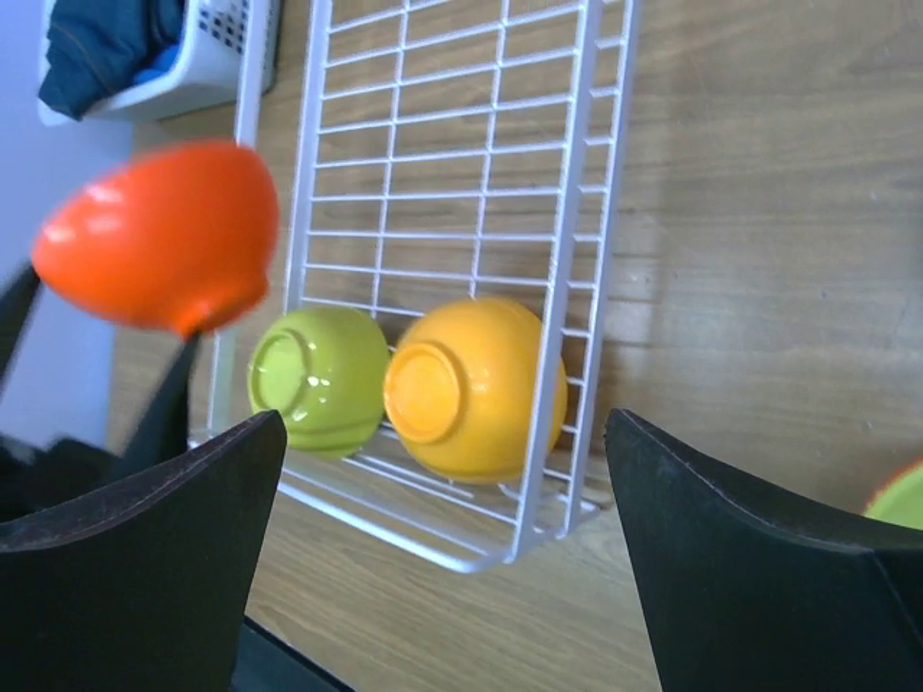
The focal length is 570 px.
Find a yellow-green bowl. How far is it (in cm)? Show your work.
Position in the image: (319, 364)
Endpoints: (309, 450), (324, 308)
Size in the image = √((324 − 309)² + (450 − 308)²) = 143 px
Real size ≈ 9.5 cm
Depth = focal length × real size / size in the image = 570 × 9.5 / 143 = 37.9 cm
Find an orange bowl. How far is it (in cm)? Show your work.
Position in the image: (165, 244)
Endpoints: (133, 164), (189, 333)
Size in the image = √((189 − 133)² + (333 − 164)²) = 178 px
Real size ≈ 7.3 cm
Depth = focal length × real size / size in the image = 570 × 7.3 / 178 = 23.4 cm
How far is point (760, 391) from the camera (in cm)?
29.6
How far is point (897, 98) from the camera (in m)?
0.27
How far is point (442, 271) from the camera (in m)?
0.42
